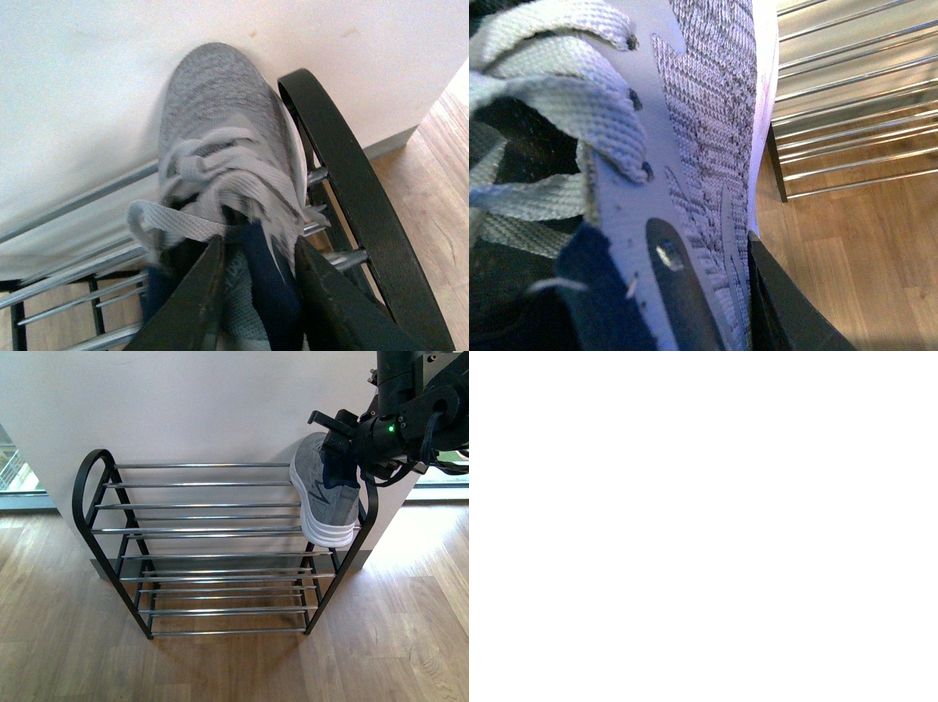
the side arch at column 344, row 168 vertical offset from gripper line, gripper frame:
up 0.7cm
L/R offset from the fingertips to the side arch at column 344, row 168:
right 4.2cm
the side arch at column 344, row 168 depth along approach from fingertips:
4.2cm
